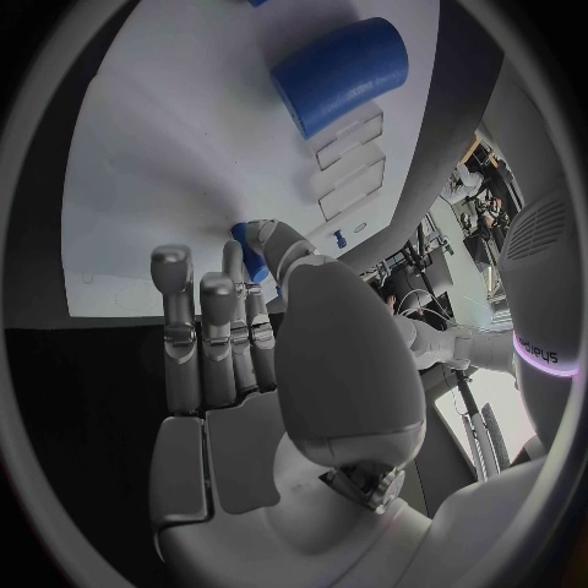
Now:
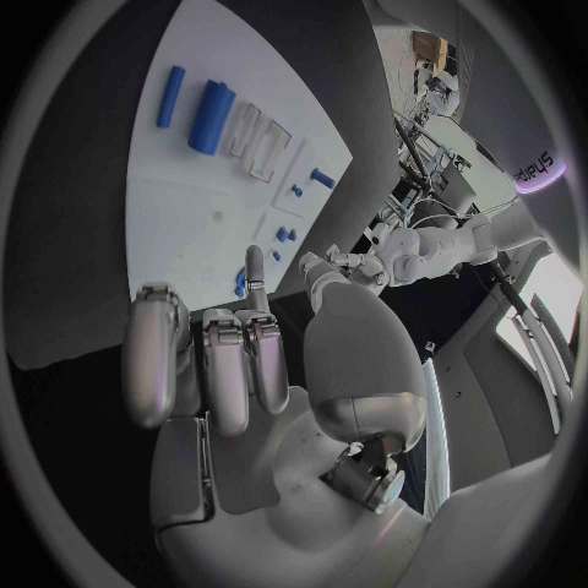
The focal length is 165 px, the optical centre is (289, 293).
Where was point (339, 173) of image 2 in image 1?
[373, 233]
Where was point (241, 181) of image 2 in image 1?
[296, 198]
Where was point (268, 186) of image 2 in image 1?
[317, 219]
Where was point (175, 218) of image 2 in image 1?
[172, 202]
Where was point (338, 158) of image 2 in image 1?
[382, 221]
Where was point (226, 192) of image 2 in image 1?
[269, 201]
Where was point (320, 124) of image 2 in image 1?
[396, 184]
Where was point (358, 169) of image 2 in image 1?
[384, 233]
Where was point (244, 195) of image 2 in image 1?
[287, 216]
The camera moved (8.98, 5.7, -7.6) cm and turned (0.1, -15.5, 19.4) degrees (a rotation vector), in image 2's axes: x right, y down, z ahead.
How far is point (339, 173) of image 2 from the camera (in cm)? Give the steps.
Match in image 1: (373, 233)
Lens distortion: too large to triangulate
Depth ~ 33.2 cm
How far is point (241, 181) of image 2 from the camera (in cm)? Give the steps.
Match in image 1: (296, 198)
Lens distortion: too large to triangulate
Depth ~ 21.4 cm
